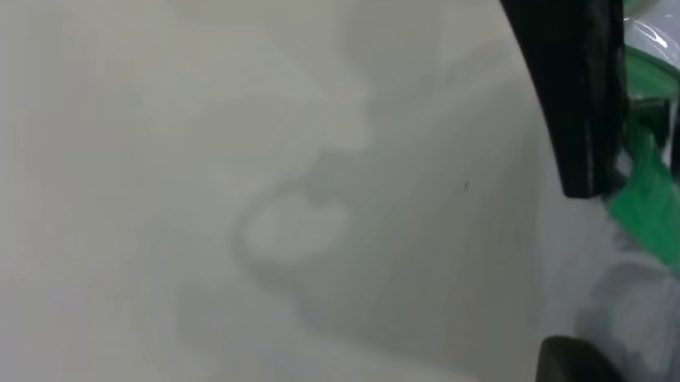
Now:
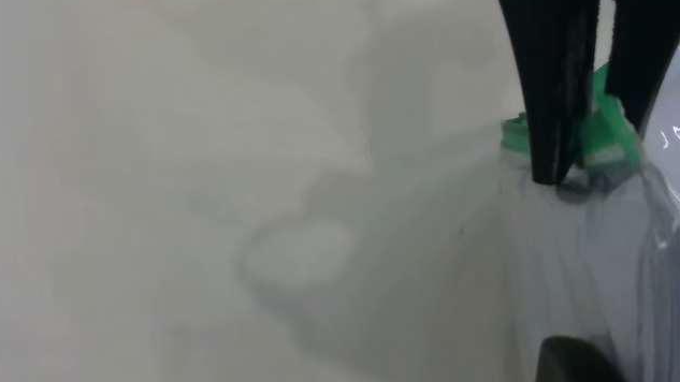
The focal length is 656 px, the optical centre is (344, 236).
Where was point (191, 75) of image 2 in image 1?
[159, 49]
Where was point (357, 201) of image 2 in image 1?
[347, 174]
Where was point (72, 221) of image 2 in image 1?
[49, 221]
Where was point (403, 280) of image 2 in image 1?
[402, 258]
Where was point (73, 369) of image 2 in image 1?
[65, 380]
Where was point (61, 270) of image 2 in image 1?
[43, 276]
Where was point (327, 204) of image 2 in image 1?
[315, 180]
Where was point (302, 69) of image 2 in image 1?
[277, 31]
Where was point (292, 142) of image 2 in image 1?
[273, 114]
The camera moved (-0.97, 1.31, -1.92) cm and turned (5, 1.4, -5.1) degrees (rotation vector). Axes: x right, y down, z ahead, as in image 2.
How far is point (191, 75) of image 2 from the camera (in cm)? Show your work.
Match in image 1: (159, 49)
Lens distortion: small
With the camera's turn undone = (159, 49) rotated by (-5, -1.4, 5.1) degrees = (160, 92)
Disparity in x = 160 - 191 = -31 px
Pixels from centre = 160 - 344 = -184 px
Depth = (focal length * move right - pixels from centre * move ahead) / disparity = (656 * (-0.97) - (-184) * (-1.92)) / (-31) = (-636.32 - 353.28) / (-31) = -989.6 / (-31) = 31.9 cm
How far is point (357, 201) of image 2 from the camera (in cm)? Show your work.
Match in image 1: (347, 174)
Lens distortion: small
With the camera's turn undone = (347, 174) rotated by (-5, -1.4, 5.1) degrees = (334, 231)
Disparity in y = 231 - 201 = 30 px
Pixels from centre = 231 - 236 = -5 px
Depth = (focal length * move down - pixels from centre * move ahead) / disparity = (656 * 1.31 - (-5) * (-1.92)) / 30 = (859.36 - 9.6) / 30 = 849.76 / 30 = 28.3 cm
